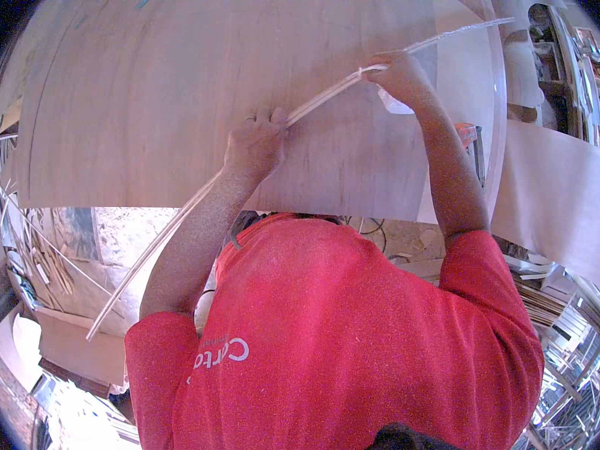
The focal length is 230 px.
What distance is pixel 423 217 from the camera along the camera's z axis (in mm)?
526

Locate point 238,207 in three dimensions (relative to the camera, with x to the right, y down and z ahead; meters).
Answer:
(-0.089, -0.025, 0.325)

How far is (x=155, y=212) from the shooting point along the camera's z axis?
1226 millimetres

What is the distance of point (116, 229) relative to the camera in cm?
120.8

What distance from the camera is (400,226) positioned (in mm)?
1590

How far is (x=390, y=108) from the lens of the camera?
1.140 ft

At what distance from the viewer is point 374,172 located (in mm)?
465

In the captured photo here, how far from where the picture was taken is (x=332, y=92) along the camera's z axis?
1.171 ft

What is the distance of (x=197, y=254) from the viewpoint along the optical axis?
286mm

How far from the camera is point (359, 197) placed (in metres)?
0.476

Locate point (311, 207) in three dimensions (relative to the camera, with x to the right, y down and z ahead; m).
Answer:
(0.023, -0.036, 0.464)
